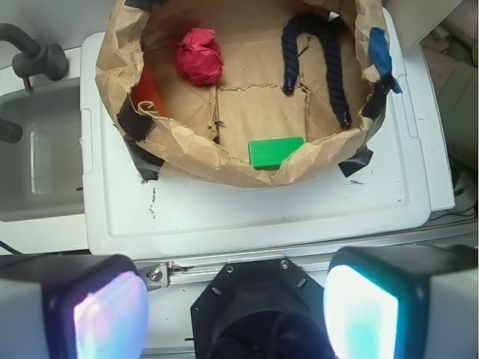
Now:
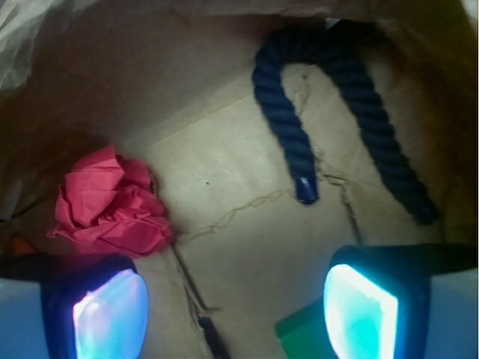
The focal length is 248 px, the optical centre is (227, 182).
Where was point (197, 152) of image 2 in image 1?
[244, 55]
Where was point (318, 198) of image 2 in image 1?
[293, 94]
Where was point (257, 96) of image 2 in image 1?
[282, 38]
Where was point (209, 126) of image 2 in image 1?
[254, 45]
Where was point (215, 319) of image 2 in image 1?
[221, 130]
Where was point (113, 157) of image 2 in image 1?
[213, 29]
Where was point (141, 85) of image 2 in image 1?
[232, 14]
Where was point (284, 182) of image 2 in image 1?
[280, 81]
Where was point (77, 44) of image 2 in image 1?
out of view
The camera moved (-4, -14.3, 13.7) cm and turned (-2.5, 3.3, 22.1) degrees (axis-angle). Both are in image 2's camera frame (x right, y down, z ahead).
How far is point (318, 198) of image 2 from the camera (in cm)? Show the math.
Same point in image 1: (293, 94)
Lens distortion: small
With the camera's turn undone = (293, 94) rotated by (2.5, -3.3, -22.1) degrees = (239, 67)
Disparity in y = 67 − 198 = -131 px
Pixels from centre = 67 − 182 = -115 px
Depth = (focal length × move down − pixels from centre × move ahead) / disparity = (248 × (-14.3) − (-115) × 13.7) / (-131) = (-3546.4 − (-1575.5)) / (-131) = -1970.9 / (-131) = 15.0 cm
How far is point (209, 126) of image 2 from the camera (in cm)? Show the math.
Same point in image 1: (254, 45)
Lens distortion: small
With the camera's turn undone = (254, 45) rotated by (2.5, -3.3, -22.1) degrees = (183, 33)
Disparity in y = 33 − 126 = -93 px
Pixels from centre = 33 − 182 = -149 px
Depth = (focal length × move down − pixels from centre × move ahead) / disparity = (248 × (-14.3) − (-149) × 13.7) / (-93) = (-3546.4 − (-2041.3)) / (-93) = -1505.1 / (-93) = 16.2 cm
